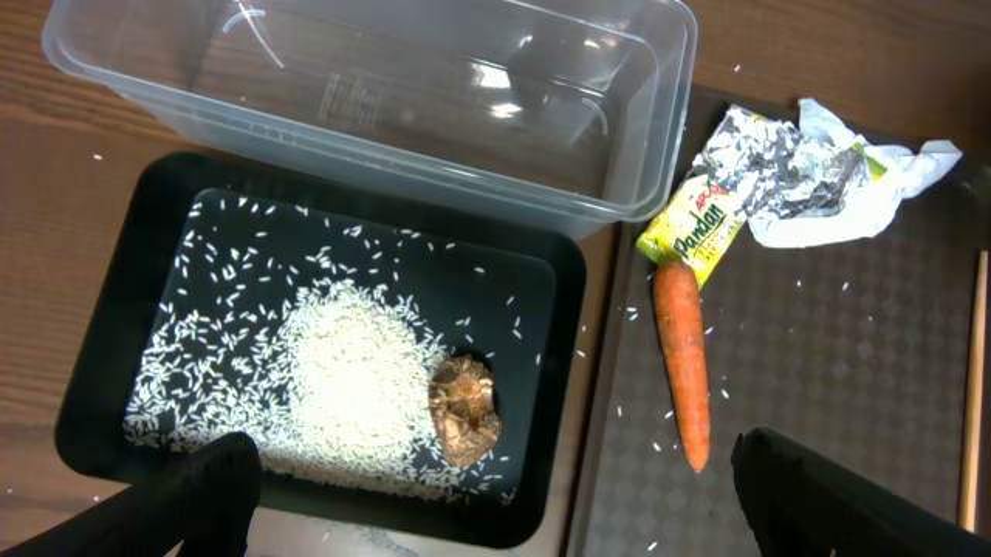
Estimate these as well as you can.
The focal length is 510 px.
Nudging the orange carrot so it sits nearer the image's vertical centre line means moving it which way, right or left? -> left
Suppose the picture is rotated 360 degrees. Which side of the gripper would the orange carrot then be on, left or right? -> right
